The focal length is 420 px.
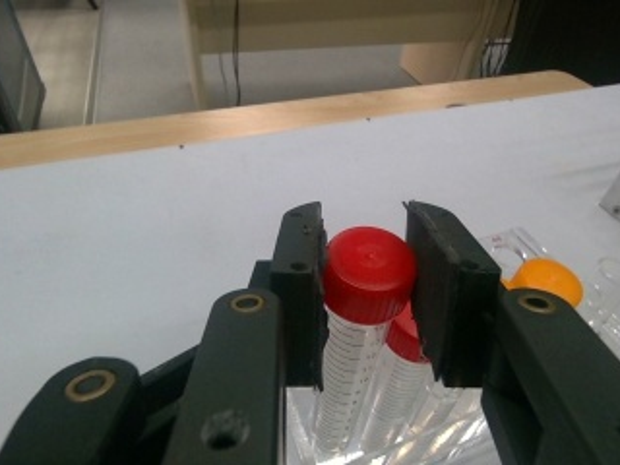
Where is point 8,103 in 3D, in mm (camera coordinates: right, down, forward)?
(-919, -393, 1290)

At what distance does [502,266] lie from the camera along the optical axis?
21.1cm

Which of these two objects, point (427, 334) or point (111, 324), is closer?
point (427, 334)

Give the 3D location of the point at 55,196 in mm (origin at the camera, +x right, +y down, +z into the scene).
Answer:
(-203, -28, 337)

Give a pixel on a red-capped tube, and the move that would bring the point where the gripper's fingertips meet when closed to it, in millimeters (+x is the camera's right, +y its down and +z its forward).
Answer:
(367, 278), offset (0, 4, -15)

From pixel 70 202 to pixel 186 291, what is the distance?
137 mm

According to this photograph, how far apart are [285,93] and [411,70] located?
2.472 ft

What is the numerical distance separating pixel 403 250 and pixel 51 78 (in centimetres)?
241.8

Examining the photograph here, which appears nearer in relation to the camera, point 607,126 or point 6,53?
point 607,126

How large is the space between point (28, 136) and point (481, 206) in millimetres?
450

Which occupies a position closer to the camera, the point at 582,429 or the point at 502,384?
the point at 582,429

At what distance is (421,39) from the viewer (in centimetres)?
165.2

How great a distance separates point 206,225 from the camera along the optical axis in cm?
32.1

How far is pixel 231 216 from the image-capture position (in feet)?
1.087

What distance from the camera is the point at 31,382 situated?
0.739ft

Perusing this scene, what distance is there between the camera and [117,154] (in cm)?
38.4

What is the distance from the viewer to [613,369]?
57mm

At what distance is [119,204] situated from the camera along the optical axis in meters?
0.334
